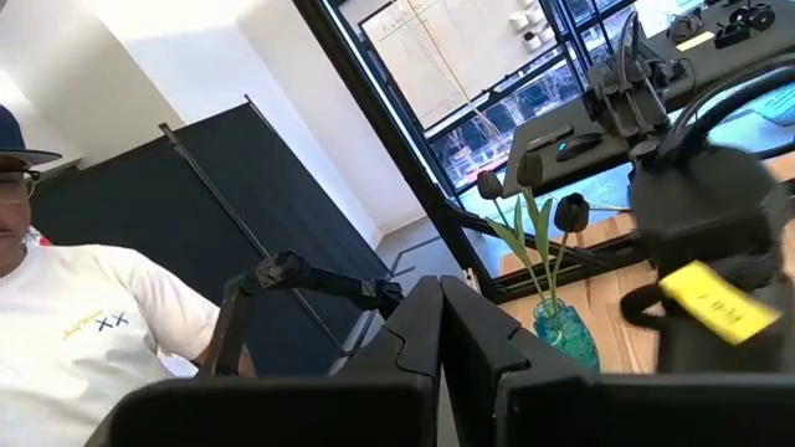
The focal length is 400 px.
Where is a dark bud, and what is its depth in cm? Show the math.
Pixel: (573, 211)
Opposite edges: (572, 194), (572, 231)
Size in the image = 231 - 194 = 37 px
Real size ~ 3.8 cm
Depth = focal length * real size / size in the image = 400 * 3.8 / 37 = 41.1 cm
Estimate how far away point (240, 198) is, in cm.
241.1
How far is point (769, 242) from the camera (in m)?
0.193
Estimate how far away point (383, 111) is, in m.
0.706
